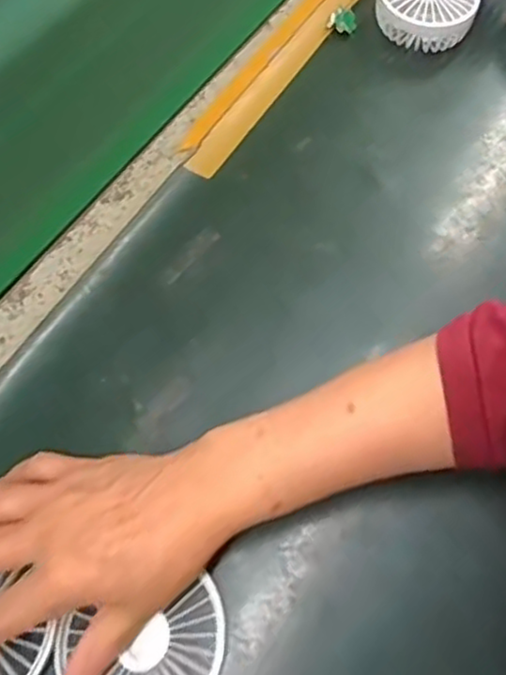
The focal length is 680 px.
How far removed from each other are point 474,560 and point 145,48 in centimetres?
56.1

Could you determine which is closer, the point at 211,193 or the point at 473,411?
the point at 473,411

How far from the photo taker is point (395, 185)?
1.658 ft

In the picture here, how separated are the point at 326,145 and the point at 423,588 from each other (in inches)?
12.19

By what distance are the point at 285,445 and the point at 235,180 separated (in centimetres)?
22.8

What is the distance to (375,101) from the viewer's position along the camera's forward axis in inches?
21.05

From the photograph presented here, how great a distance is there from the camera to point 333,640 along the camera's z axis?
0.410 m

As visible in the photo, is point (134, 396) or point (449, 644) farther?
point (134, 396)

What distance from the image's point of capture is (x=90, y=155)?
0.701 meters

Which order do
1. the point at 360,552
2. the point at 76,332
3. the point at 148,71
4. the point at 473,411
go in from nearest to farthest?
the point at 473,411 → the point at 360,552 → the point at 76,332 → the point at 148,71

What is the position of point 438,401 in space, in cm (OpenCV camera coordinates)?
(10.3, 3.1, 38.2)

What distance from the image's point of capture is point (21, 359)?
0.469 m

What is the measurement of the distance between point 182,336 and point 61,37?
382mm

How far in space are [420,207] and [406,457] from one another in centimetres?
20.2

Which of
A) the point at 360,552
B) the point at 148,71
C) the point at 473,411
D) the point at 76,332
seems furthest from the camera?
the point at 148,71

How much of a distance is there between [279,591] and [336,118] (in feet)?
1.108

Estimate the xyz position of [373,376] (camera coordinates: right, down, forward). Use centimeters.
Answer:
(6.9, 1.9, 39.3)

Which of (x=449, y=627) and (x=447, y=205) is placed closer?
(x=449, y=627)

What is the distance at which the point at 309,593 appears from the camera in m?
0.418

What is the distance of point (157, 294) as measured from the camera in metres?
0.490

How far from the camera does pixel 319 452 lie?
1.241 feet

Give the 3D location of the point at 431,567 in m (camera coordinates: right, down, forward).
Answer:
(0.105, 0.127, 0.426)

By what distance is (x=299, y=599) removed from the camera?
0.415m
